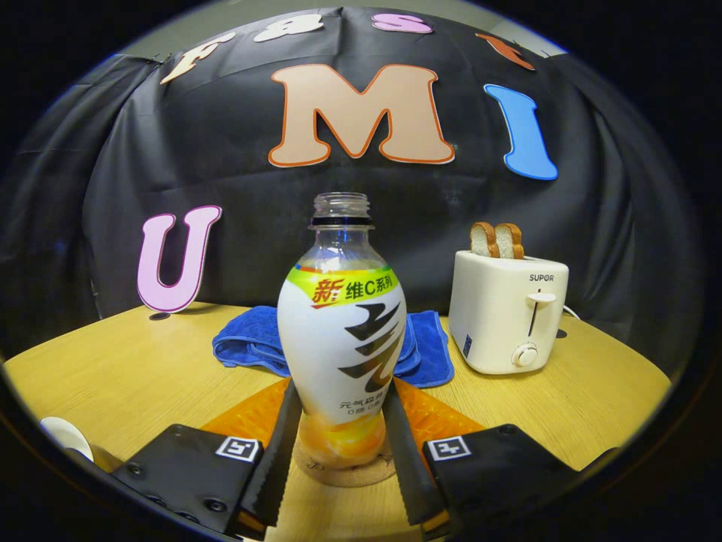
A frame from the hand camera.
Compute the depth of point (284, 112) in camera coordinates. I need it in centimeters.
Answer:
About 37.5 cm.
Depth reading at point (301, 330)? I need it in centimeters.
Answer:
About 8.8 cm.
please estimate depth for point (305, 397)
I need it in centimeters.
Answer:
About 10.3 cm.
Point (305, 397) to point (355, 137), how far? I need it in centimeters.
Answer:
About 44.8 cm.
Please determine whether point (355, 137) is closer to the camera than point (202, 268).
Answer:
Yes.
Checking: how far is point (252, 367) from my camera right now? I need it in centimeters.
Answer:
About 26.2 cm.
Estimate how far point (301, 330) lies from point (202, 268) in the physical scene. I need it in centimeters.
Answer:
About 48.0 cm.
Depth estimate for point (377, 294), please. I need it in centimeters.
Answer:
About 9.0 cm.
